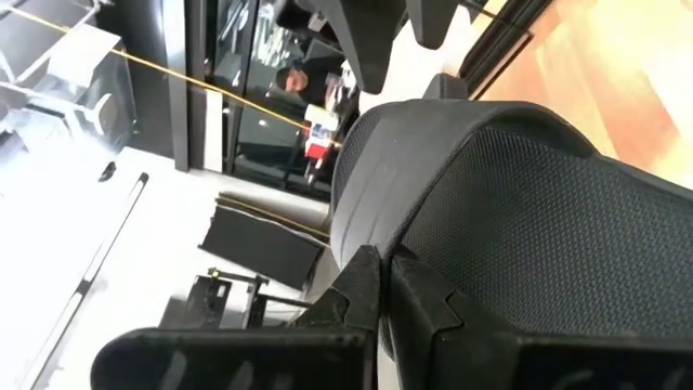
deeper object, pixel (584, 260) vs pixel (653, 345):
Pixel (584, 260).
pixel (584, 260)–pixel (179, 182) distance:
4.99 metres.
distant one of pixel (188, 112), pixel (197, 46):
Pixel (188, 112).
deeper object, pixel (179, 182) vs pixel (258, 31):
Pixel (179, 182).
